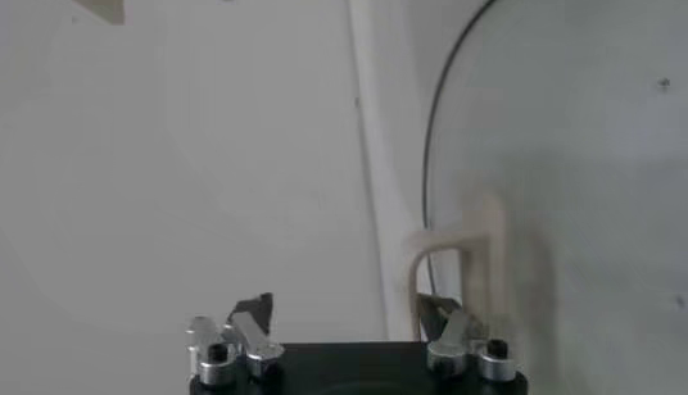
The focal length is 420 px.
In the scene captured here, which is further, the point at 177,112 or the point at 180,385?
the point at 180,385

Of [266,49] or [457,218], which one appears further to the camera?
[266,49]

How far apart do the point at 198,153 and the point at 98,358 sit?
0.979 feet

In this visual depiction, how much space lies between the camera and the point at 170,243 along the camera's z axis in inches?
20.26

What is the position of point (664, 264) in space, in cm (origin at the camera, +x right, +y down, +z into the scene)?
(10.1, 2.1, 13.7)

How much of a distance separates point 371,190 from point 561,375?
1.174ft

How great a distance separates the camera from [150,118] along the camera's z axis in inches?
19.29

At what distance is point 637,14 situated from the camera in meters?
0.131

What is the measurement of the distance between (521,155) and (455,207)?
94 millimetres

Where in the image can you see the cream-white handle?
[457,262]

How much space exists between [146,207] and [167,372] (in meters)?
0.222

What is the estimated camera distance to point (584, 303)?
17.5 cm

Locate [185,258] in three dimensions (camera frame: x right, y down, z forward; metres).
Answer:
(-0.200, 0.077, 0.520)

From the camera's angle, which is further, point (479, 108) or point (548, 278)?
point (479, 108)

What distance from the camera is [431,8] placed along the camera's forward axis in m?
0.274

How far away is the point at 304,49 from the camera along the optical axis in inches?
19.98

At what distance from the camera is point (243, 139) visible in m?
0.510

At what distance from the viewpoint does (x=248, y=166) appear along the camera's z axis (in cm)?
51.6
